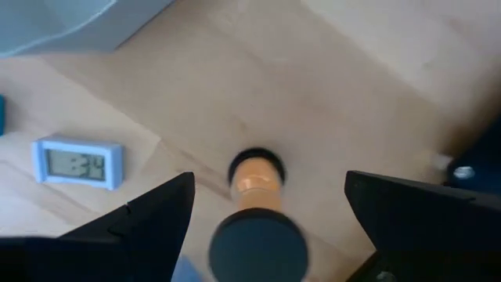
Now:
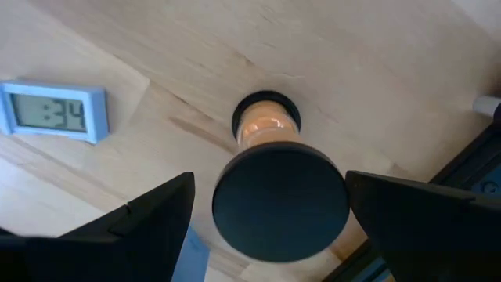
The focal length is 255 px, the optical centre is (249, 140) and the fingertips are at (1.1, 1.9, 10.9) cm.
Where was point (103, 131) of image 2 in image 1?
[119, 179]
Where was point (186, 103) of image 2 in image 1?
[191, 156]
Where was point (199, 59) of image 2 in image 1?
[202, 122]
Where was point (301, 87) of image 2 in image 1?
[287, 145]
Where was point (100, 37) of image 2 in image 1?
[121, 104]
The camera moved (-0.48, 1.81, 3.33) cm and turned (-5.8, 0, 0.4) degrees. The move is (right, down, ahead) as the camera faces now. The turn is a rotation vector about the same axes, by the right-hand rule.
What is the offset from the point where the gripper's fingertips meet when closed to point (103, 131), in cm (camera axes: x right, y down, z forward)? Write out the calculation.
Same point in image 1: (119, 179)
Lens distortion: small
Corrected for the turn = (119, 179) rotated by (5.8, 0, -0.4) degrees = (121, 154)
Disparity in y = 154 - 131 = 23 px
Pixels from centre = 154 - 140 = 14 px
Depth = (focal length * move down - pixels from centre * move ahead) / disparity = (255 * 1.81 - 14 * 3.33) / 23 = (461.55 - 46.62) / 23 = 414.93 / 23 = 18.0 cm
Right of the camera = (x - centre x) * depth / focal length = (103 - 249) * 18.0 / 255 = -10.3 cm
Down from the camera = (y - centre y) * depth / focal length = (131 - 140) * 18.0 / 255 = -0.6 cm
Offset = (right, down, depth) - fingertips = (-10.3, -0.6, 18.0) - (1.1, 1.9, 10.9) = (-11.4, -2.5, 7.1) cm
Would the fingertips close on that exact spot? no
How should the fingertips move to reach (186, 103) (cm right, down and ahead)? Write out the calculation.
Same point in image 1: (191, 156)
Lens distortion: small
Corrected for the turn = (191, 156) rotated by (5.8, 0, -0.4) degrees = (191, 131)
Disparity in y = 131 - 103 = 28 px
Pixels from centre = 131 - 140 = -9 px
Depth = (focal length * move down - pixels from centre * move ahead) / disparity = (255 * 1.81 - (-9) * 3.33) / 28 = (461.55 - (-29.97)) / 28 = 491.52 / 28 = 17.6 cm
Right of the camera = (x - centre x) * depth / focal length = (186 - 249) * 17.6 / 255 = -4.3 cm
Down from the camera = (y - centre y) * depth / focal length = (103 - 140) * 17.6 / 255 = -2.6 cm
Offset = (right, down, depth) - fingertips = (-4.3, -2.6, 17.6) - (1.1, 1.9, 10.9) = (-5.4, -4.5, 6.7) cm
Would the fingertips close on that exact spot? no
